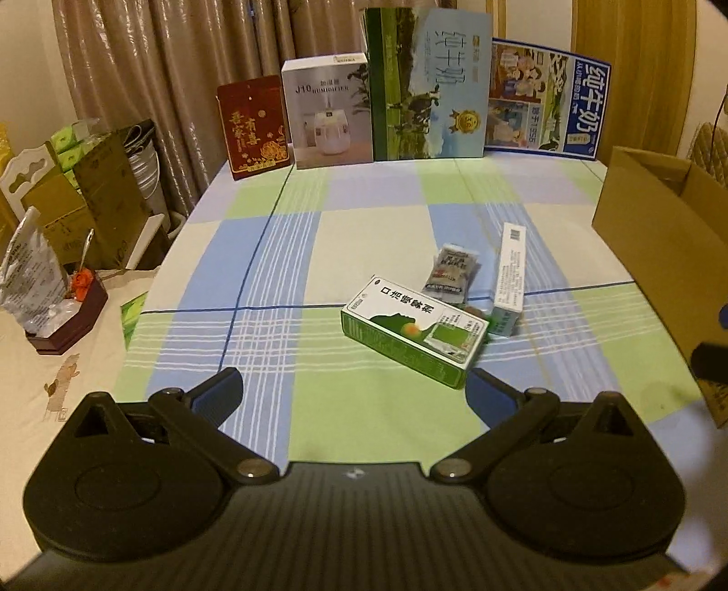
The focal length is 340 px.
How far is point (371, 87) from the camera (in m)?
0.465
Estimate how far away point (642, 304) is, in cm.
29.6
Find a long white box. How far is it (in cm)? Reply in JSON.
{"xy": [510, 277], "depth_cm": 29.3}
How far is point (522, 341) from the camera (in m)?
0.287
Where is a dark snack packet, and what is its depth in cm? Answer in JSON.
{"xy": [450, 273], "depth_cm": 32.4}
